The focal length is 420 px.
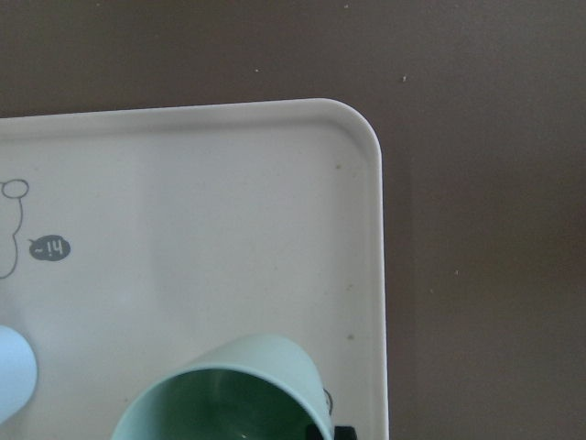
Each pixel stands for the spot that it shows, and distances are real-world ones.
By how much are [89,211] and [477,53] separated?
243 mm

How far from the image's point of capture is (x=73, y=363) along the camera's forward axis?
0.854 feet

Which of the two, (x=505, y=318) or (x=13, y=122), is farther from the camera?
(x=13, y=122)

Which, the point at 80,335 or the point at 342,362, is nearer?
the point at 342,362

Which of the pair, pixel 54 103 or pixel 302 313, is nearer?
pixel 302 313

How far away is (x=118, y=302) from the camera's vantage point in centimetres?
25.6

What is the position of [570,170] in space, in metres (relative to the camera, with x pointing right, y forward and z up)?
(0.146, 0.222, 0.026)

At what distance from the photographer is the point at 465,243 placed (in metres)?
0.229

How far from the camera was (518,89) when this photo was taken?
22.7cm

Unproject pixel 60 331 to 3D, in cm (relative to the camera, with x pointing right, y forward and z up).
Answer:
(-14.4, 26.2, -7.0)

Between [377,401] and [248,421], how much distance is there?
7.1cm

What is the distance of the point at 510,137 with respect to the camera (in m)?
0.227

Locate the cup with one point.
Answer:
[229, 395]

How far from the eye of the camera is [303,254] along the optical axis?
0.790ft

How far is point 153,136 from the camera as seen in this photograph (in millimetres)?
255

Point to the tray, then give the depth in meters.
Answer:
(229,183), 0.248 meters

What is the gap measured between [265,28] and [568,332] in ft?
0.771

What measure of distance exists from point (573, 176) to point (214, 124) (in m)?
0.198

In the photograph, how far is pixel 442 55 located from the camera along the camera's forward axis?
23.3cm
